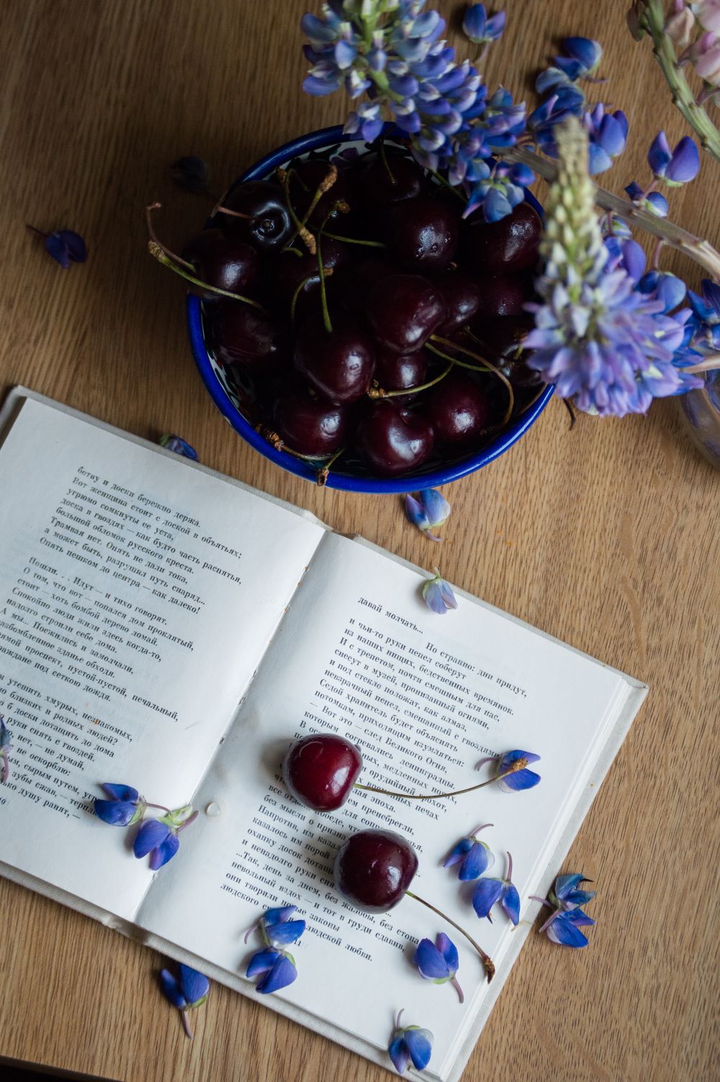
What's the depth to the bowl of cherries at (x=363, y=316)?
14.9in

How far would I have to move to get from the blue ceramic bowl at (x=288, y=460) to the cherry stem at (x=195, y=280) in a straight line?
2.6in

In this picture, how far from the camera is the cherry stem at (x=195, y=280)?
14.8in

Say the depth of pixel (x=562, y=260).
11.5in

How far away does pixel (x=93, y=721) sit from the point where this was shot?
17.9in

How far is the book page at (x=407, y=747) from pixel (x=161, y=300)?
7.4in

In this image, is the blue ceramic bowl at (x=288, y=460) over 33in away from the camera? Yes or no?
no

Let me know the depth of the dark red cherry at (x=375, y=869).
17.0in

